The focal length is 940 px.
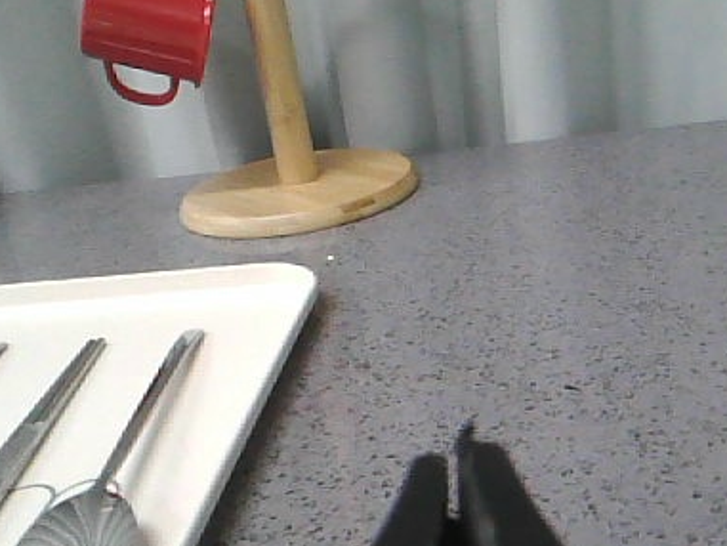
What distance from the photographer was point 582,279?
423 mm

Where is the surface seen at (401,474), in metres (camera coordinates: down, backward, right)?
(0.064, -0.302, 0.012)

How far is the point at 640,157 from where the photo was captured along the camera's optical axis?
0.585 metres

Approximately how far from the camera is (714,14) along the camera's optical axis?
60.9 cm

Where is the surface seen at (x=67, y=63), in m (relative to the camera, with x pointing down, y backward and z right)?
(-0.152, -0.707, -0.214)

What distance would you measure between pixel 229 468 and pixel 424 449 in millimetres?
63

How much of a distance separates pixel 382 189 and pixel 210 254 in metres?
0.107

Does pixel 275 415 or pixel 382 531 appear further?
pixel 275 415

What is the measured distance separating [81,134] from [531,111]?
0.337 m

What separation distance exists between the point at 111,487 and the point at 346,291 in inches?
6.49

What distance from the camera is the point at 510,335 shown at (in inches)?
15.01

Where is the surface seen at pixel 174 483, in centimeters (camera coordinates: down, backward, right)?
(7.0, -32.0, -6.2)

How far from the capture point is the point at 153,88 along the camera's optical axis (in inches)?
26.96

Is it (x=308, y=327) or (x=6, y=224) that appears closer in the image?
(x=308, y=327)

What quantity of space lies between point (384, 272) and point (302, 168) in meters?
0.149

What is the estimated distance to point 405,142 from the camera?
0.673 meters

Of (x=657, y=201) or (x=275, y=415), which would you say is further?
(x=657, y=201)

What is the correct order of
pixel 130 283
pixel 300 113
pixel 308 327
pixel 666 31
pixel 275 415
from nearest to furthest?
pixel 275 415 < pixel 308 327 < pixel 130 283 < pixel 300 113 < pixel 666 31

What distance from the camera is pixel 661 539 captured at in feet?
0.829

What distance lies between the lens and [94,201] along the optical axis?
2.188 ft

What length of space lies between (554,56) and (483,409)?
0.369 metres

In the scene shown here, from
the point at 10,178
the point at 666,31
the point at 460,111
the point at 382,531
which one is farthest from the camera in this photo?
the point at 10,178

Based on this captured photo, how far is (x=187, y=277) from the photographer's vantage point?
467 millimetres
